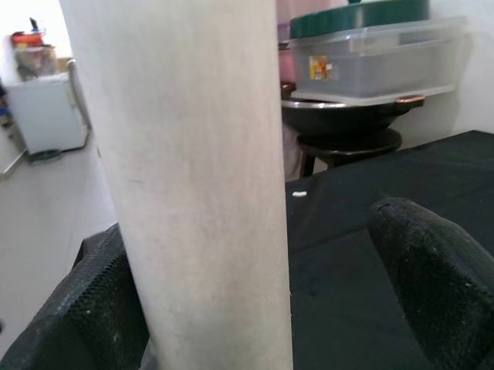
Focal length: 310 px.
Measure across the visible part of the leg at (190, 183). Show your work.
Actual size ≈ 3.3 cm
Edges: (109, 188), (283, 179)
Size in pixels = √((283 - 109)² + (188 - 179)²) = 174 px
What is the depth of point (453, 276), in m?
0.062
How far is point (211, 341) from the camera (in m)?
0.063
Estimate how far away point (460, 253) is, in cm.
6.5
